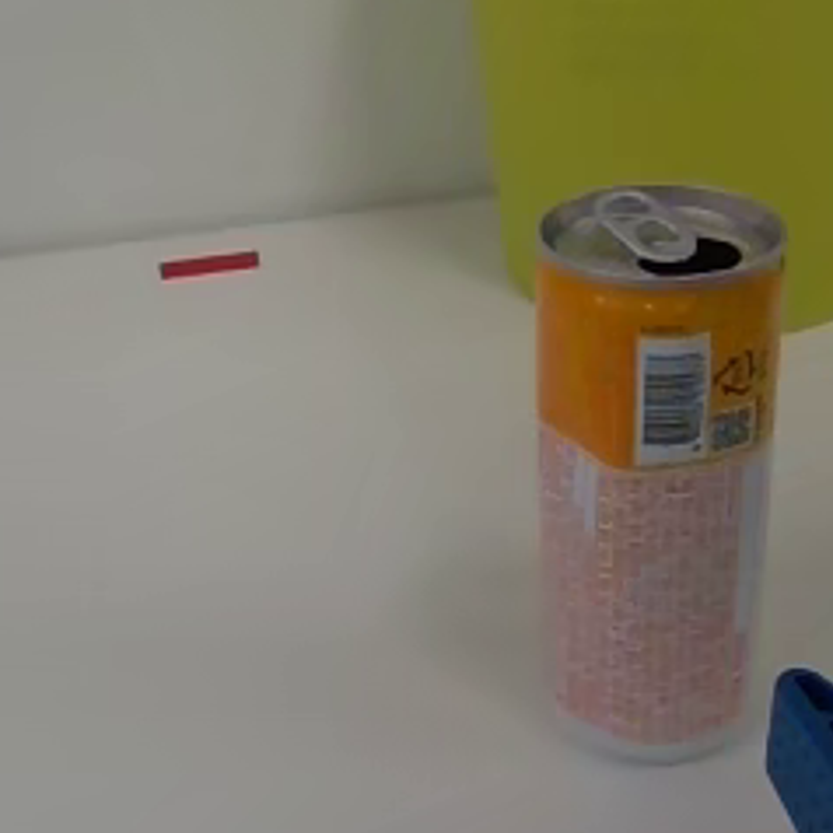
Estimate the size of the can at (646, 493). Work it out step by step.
Physical span ≈ 13.5 cm
Edges: (631, 749), (666, 186)
Span in the image = sqrt((666 - 631)^2 + (749 - 186)^2) = 564 px
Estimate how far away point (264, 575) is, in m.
0.424
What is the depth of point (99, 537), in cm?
45.2
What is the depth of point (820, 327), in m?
0.526
